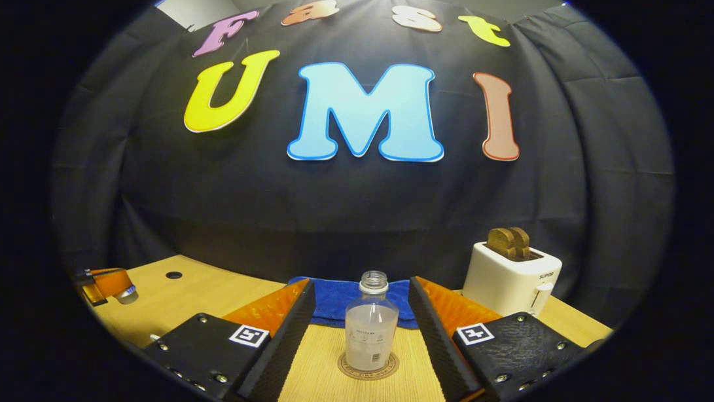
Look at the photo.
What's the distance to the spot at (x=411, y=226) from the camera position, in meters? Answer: 0.446 meters
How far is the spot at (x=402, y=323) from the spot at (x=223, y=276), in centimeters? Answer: 48.0 centimeters
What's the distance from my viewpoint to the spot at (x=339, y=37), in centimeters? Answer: 43.4 centimeters
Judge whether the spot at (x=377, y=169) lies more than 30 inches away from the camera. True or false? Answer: false
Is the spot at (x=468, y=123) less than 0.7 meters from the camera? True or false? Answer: true
